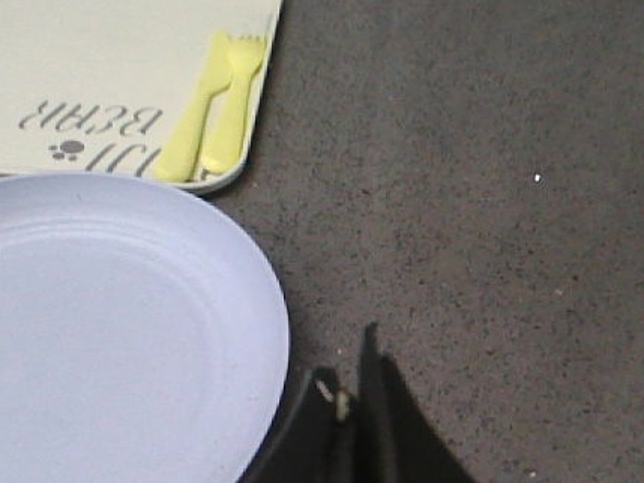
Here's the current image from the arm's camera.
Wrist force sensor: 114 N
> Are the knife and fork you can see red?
No, they're yellow.
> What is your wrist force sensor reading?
114 N.
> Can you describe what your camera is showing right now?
I see a pale-blue plate and part of a cream-white tray with a yellow knife and fork on a dark speckled surface, with dark gripper fingers at the bottom.
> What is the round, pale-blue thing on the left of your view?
A plate.
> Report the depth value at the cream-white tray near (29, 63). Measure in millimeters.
About 508 millimetres.
